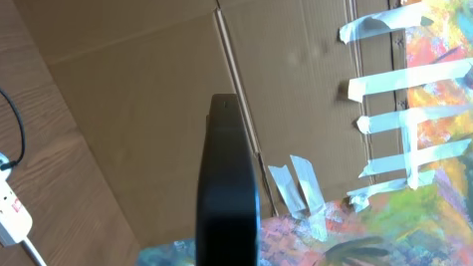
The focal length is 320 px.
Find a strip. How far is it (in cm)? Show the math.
Position in the image: (414, 77)
Edges: (348, 92), (470, 68)
Span in the image = √((470 - 348)² + (92 - 68)²) = 124 px
Actual span ≈ 33.4 cm
Depth = focal length × actual span / span in the image = 320 × 33.4 / 124 = 86.2 cm
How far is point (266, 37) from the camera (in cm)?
79.7
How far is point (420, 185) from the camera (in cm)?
100.9
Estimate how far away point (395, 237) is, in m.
1.095
